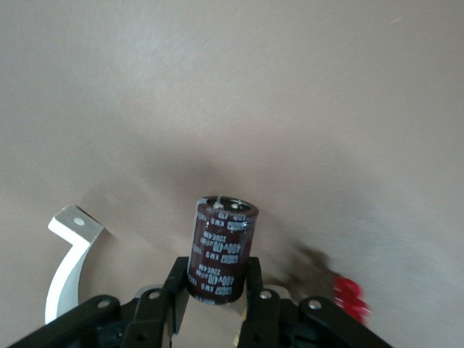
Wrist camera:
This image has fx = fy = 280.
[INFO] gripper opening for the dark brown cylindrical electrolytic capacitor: 2.6cm
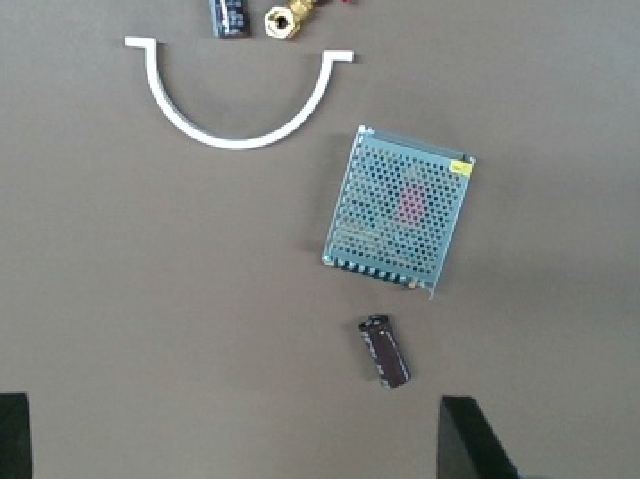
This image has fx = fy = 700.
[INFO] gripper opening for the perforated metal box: 10.3cm
